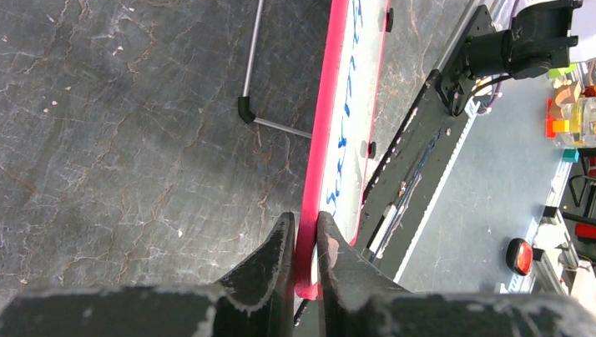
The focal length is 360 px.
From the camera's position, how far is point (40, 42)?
0.807 feet

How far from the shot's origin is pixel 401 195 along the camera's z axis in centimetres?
48.1

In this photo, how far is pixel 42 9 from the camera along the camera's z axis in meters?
0.246

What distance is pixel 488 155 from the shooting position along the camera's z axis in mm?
632

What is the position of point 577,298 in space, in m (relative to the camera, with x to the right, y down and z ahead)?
(0.708, 0.329, 0.876)

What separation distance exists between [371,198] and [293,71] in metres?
0.185

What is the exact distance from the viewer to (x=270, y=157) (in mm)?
357

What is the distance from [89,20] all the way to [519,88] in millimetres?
735

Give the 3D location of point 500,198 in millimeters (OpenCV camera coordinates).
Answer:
(384, 56, 667)

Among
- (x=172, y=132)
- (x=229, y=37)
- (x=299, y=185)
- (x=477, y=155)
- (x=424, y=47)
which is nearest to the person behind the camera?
(x=172, y=132)

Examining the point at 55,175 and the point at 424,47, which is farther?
the point at 424,47

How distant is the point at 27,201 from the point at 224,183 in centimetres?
14.3

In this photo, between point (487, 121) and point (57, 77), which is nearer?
point (57, 77)

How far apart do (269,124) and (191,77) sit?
0.084 metres

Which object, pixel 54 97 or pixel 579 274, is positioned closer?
pixel 54 97

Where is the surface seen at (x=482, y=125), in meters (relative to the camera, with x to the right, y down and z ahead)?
(0.320, -0.074, 0.613)

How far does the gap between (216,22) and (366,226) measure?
284 millimetres

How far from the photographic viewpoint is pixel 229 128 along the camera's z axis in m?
0.330

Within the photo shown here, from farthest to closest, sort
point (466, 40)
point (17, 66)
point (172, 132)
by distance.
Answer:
1. point (466, 40)
2. point (172, 132)
3. point (17, 66)

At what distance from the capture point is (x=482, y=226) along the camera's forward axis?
0.625 metres

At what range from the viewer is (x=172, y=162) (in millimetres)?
301

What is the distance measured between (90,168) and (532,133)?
813 mm

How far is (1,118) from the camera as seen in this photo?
0.771 feet
